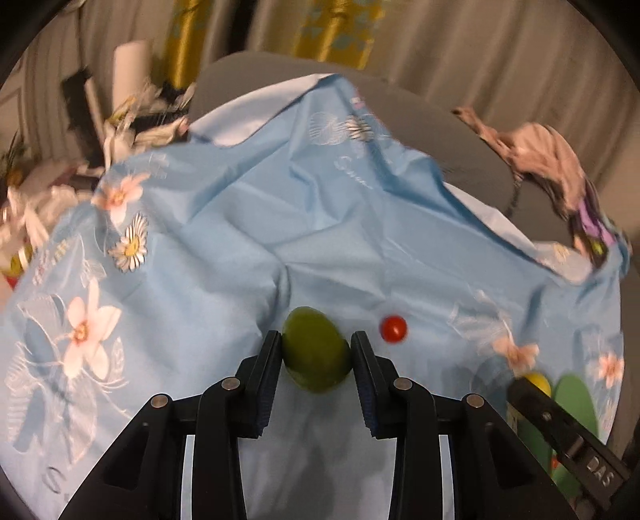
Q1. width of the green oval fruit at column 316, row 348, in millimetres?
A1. It measures about 30 millimetres.

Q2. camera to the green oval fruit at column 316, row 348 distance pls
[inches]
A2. Around 4.1 inches.

